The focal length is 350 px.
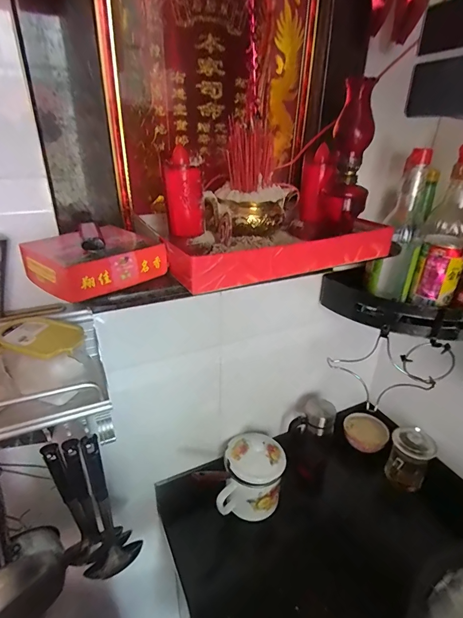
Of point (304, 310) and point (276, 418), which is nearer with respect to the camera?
point (304, 310)

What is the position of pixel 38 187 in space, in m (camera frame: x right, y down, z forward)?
(-0.243, -0.152, 0.435)

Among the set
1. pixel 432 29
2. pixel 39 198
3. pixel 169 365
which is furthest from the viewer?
pixel 169 365

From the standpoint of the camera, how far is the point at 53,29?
14.62 inches

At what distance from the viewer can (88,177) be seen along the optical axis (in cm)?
44.5

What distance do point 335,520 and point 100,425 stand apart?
0.74 metres

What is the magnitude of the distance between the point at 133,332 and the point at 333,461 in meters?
0.72

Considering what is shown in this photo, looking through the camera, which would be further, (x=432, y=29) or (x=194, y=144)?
(x=194, y=144)

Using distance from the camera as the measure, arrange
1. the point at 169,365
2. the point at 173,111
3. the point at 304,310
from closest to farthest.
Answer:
the point at 173,111 → the point at 169,365 → the point at 304,310

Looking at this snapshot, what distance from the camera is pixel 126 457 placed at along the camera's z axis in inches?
26.44

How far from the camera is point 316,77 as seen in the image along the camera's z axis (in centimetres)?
54.7

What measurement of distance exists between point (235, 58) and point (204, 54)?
4.7 centimetres

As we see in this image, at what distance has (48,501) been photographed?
0.53 m

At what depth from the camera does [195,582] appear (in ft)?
2.52

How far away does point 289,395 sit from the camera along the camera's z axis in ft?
2.61

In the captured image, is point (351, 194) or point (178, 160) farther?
point (351, 194)

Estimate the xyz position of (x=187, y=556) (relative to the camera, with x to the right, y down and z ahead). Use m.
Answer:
(-0.095, 0.538, 0.755)

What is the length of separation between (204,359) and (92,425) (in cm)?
25.0

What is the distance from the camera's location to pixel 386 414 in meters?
0.84

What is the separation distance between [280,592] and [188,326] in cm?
73.0

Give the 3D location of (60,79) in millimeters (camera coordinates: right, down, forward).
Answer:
(-191, -256, 387)

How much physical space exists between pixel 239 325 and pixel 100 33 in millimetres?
465

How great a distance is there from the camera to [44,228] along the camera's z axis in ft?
1.47
